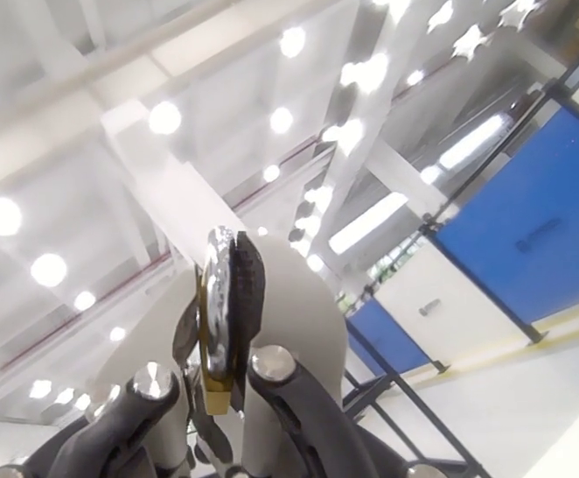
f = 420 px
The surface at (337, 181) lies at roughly 18.2 feet from the camera.
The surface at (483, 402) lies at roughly 10.1 feet from the camera.
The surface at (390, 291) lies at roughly 14.3 feet from the camera.
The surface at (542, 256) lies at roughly 9.6 feet from the camera.
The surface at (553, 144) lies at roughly 8.0 feet from the camera.
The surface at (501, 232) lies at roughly 10.0 feet from the camera.
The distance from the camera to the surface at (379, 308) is 15.3 feet.
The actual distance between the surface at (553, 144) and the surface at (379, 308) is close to 8.5 feet.
